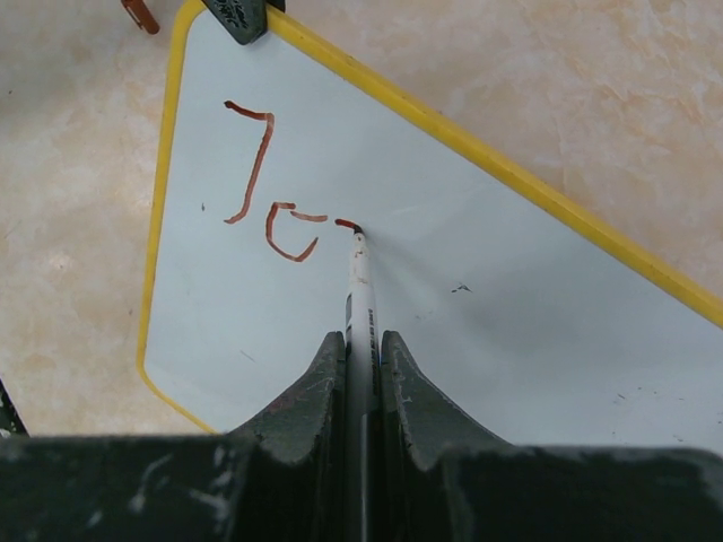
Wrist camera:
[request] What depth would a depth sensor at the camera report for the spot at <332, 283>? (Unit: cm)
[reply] ~21.4 cm
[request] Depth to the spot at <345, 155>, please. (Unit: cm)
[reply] ~17.4 cm
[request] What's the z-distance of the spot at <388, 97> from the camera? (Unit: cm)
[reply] ~15.3 cm
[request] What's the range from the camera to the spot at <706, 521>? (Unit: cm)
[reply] ~3.0 cm
